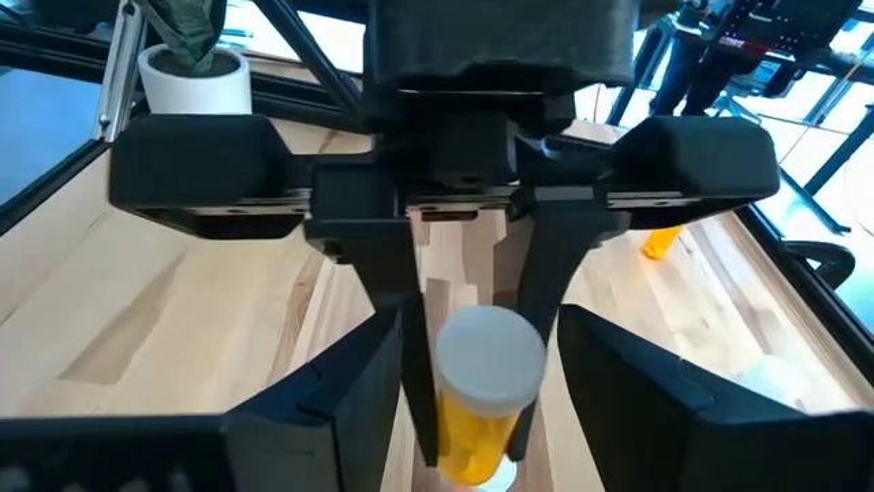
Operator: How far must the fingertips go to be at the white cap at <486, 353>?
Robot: 8mm
